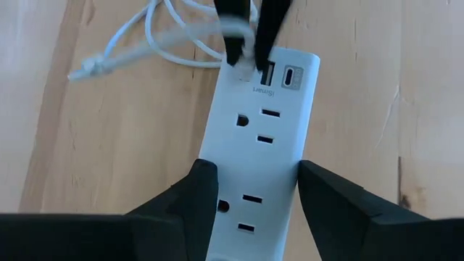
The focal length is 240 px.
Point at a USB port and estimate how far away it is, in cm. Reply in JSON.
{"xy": [268, 72], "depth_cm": 10.1}
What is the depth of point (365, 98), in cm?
13.5
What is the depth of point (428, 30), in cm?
13.6
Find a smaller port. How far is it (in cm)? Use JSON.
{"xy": [247, 228], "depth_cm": 9.6}
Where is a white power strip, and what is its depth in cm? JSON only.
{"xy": [259, 112], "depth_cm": 9.9}
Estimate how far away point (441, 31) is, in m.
0.14
